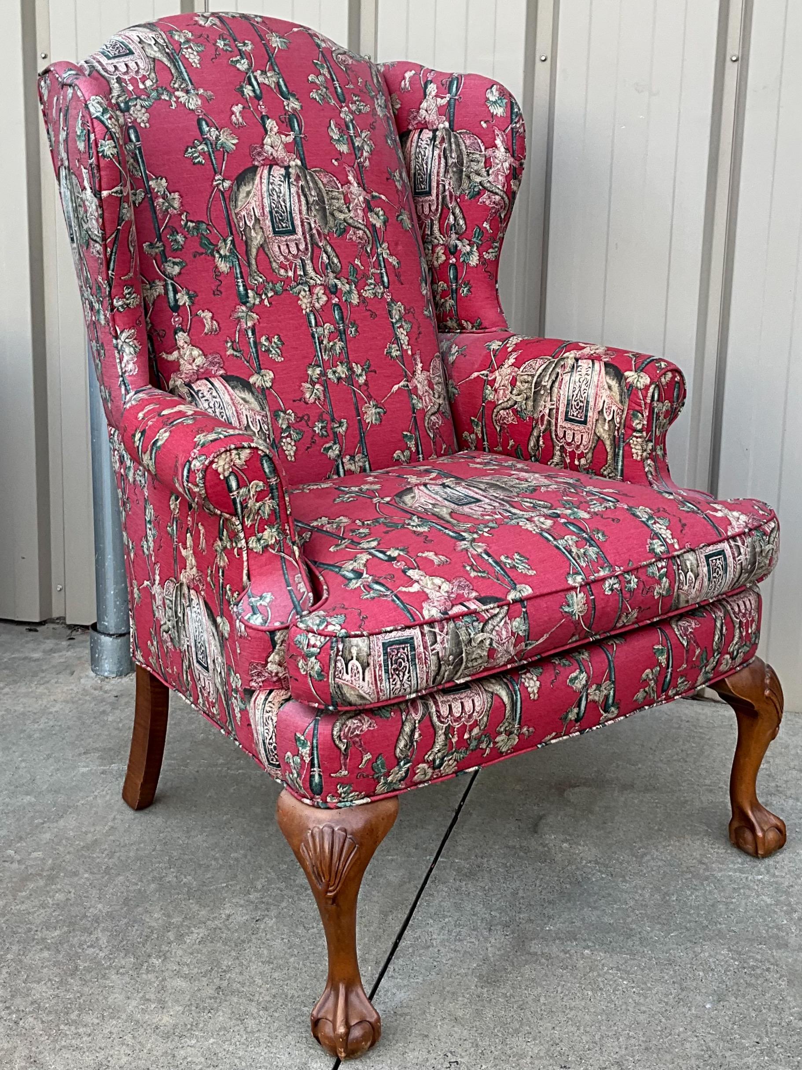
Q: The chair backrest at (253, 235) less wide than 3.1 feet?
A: yes
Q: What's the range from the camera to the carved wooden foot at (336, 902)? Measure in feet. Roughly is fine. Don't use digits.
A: six feet
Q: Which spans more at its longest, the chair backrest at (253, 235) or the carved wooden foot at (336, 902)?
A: the chair backrest
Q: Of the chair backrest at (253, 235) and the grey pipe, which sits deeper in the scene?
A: the grey pipe
